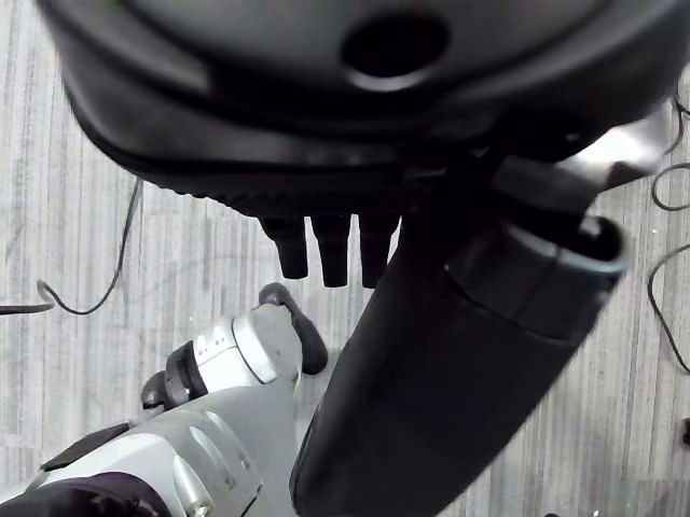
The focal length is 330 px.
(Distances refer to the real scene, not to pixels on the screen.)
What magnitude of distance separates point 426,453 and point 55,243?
2.593ft

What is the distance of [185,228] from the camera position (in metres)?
0.601

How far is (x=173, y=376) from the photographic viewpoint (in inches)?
12.67

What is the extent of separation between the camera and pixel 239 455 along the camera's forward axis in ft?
0.624

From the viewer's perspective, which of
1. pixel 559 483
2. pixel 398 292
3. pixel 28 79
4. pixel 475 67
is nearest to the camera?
pixel 475 67

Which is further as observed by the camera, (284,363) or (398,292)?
(284,363)

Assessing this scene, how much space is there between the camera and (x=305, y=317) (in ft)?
2.045

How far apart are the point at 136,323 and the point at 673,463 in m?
1.163

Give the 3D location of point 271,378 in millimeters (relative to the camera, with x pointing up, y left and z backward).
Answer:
(-104, 87, -323)

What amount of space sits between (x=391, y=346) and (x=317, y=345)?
56.0 centimetres

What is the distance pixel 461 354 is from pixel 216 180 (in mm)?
58

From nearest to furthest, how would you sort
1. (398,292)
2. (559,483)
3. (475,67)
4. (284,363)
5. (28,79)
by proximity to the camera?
1. (475,67)
2. (398,292)
3. (284,363)
4. (28,79)
5. (559,483)

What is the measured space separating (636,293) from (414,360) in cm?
78.7

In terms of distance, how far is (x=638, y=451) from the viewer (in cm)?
68.9

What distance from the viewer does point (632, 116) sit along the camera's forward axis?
52 mm

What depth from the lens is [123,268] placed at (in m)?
0.609

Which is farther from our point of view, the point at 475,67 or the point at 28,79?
the point at 28,79

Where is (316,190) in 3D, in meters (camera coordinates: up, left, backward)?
(0.017, 0.009, -0.067)

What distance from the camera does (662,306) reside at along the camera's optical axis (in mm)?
644

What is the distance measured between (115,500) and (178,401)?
9.38 inches

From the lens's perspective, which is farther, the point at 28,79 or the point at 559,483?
the point at 559,483

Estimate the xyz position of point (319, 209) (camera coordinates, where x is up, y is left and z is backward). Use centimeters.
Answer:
(1.6, 1.0, -8.0)

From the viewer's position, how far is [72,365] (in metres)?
0.632
